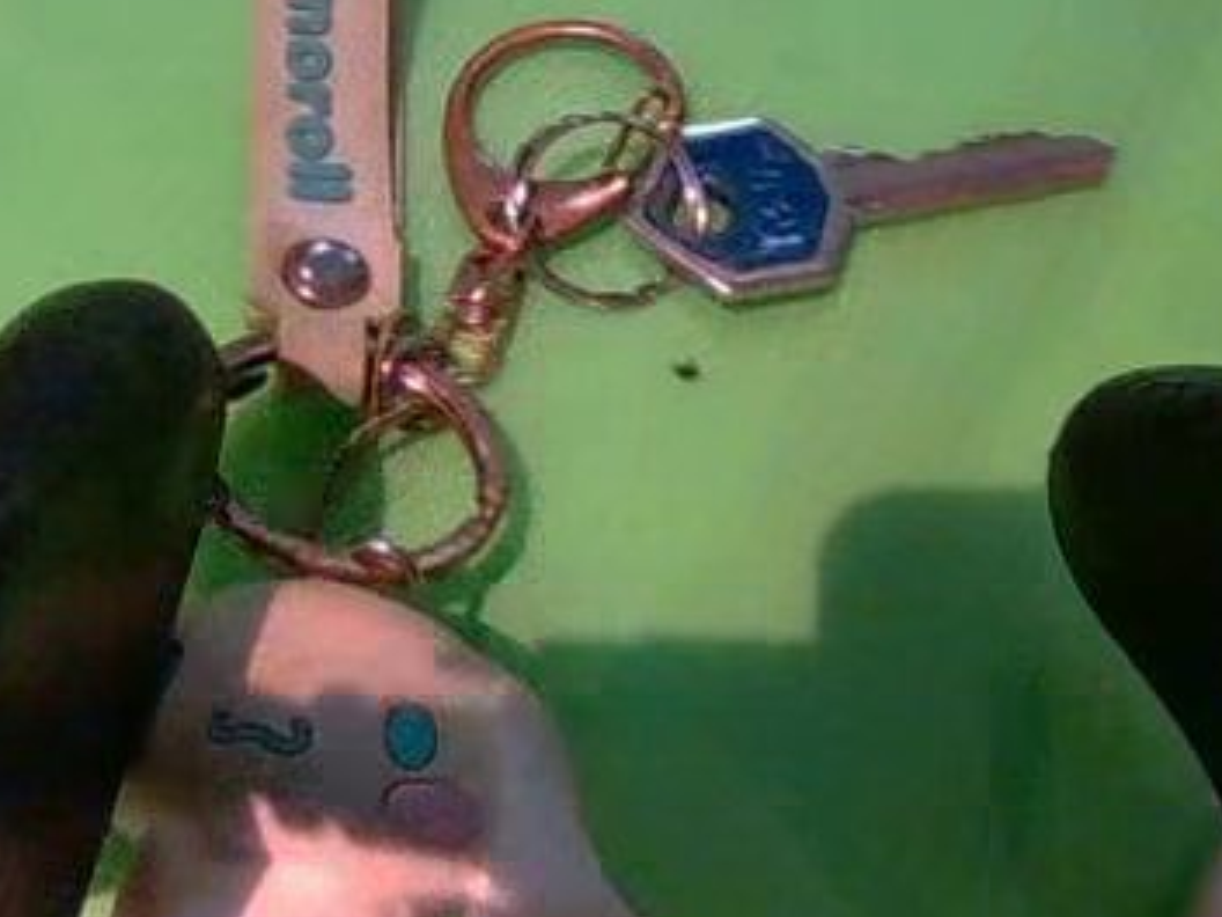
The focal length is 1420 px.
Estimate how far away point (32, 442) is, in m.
0.076
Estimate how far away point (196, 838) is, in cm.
8.9
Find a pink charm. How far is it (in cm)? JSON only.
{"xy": [345, 863], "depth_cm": 8.8}
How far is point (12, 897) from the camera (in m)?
0.073
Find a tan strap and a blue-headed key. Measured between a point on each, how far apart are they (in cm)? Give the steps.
Tan strap: pixel (300, 29), depth ~ 13.2 cm
Blue-headed key: pixel (824, 192), depth ~ 12.8 cm
Difference in the image plane ~ 5.1 cm
Depth difference = 13.2 - 12.8 = 0.4 cm
Straight-line distance = sqrt(difference in the image plane**2 + depth difference**2) = sqrt(5.1**2 + 0.4**2) = 5.1 cm
